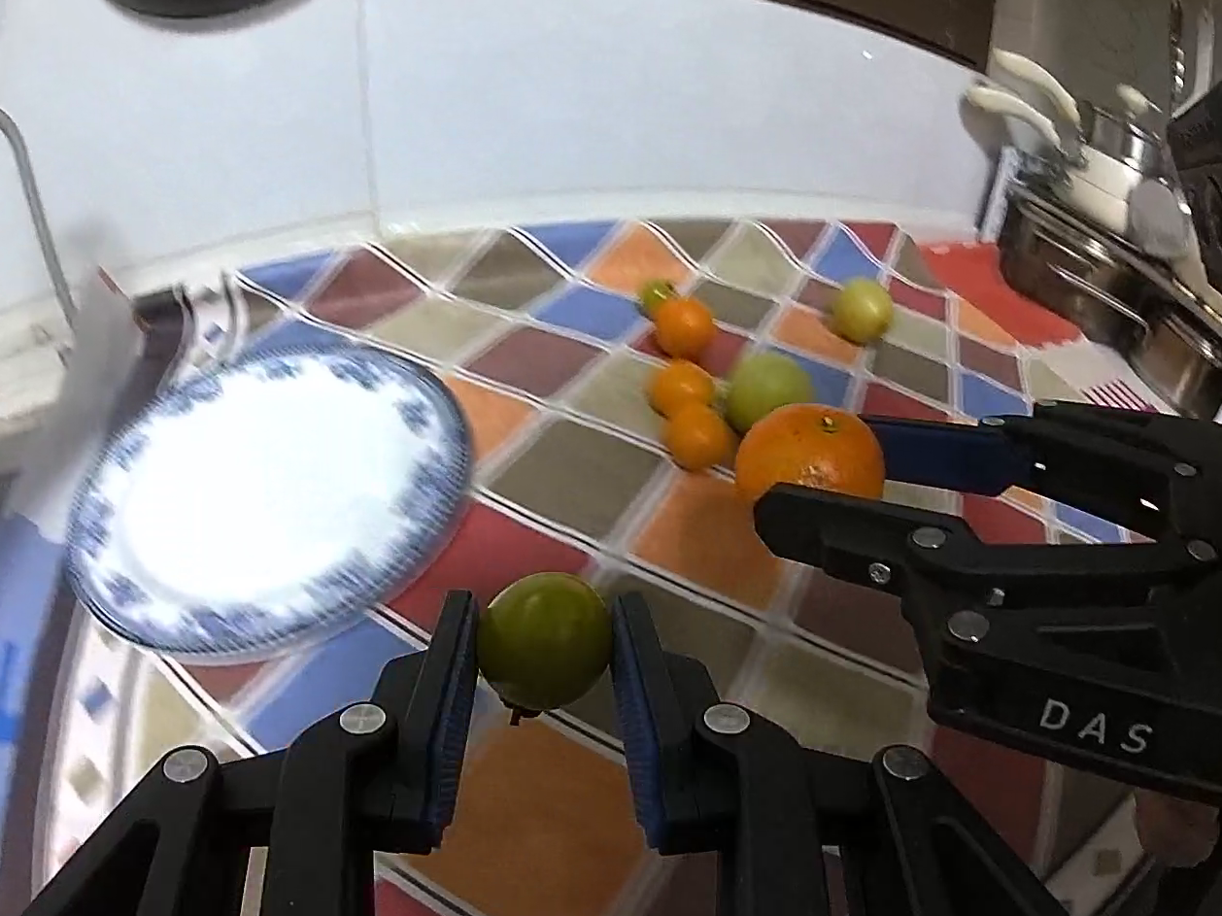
Operator: If someone pokes the left side of the green fruit @ 547,639 from the camera's perspective, does it slide closer or farther with respect to the orange @ 822,447?
Robot: Closer
Operator: Scrolling through this picture from its upper end, which of the green fruit @ 547,639 or the orange @ 822,447 do you come across first?
Robot: The orange
Operator: Placing cropped thumbnails of the orange @ 822,447 and the green fruit @ 547,639 side by side in their original left-to-right order, which would be at the left end, the green fruit @ 547,639 or the orange @ 822,447?
Robot: The green fruit
Operator: Which direction, left or right, would you tug the blue-and-white plate @ 288,486 to get it nearer the middle of the image?
Robot: Right
Operator: If this photo were flipped upside down, would the orange @ 822,447 appear below the green fruit @ 547,639?
Robot: Yes
